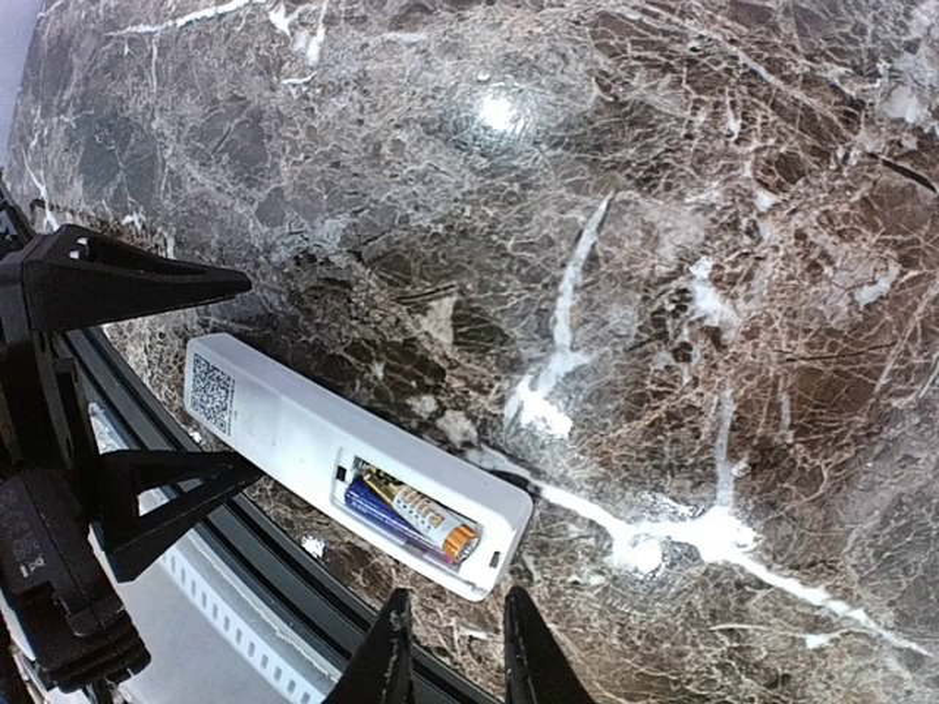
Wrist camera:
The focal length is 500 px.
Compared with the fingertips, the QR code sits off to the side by ten centimetres to the left.
